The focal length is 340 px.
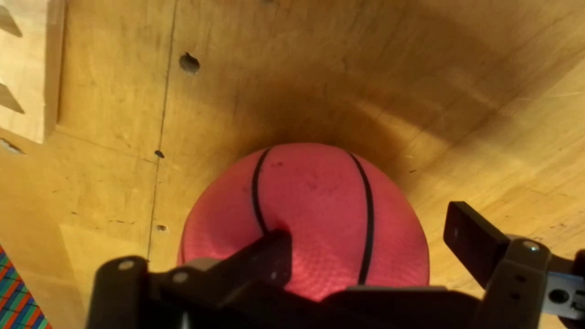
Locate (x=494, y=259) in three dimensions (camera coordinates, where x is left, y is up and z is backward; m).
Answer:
(-0.074, -0.034, -0.124)

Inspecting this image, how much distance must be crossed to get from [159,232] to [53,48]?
16.7 centimetres

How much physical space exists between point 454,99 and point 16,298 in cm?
106.3

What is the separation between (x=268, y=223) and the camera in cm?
13.5

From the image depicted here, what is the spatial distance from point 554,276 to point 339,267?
70mm

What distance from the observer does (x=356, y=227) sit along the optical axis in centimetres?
13.3

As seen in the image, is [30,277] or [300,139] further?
[30,277]

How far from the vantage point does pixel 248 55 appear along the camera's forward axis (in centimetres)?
14.6

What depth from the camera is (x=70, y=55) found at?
157mm

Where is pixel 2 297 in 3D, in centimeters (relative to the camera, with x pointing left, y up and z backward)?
(70.2, -31.6, -80.9)

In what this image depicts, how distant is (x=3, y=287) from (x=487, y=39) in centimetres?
110.1

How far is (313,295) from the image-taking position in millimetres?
86

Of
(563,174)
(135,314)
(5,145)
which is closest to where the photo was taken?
(135,314)

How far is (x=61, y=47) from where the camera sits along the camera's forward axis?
0.487 feet

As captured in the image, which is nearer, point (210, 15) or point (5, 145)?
point (210, 15)

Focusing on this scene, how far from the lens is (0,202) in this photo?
10.59 inches

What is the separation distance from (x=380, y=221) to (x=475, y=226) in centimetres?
3.7

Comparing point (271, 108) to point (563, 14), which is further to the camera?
point (271, 108)

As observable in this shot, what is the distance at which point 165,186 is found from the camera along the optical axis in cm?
22.4

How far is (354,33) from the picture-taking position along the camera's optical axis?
0.434 feet

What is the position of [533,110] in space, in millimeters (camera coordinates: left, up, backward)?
(-104, 25, -147)

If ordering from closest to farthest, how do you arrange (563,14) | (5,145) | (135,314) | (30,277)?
1. (135,314)
2. (563,14)
3. (5,145)
4. (30,277)

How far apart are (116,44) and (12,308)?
968mm
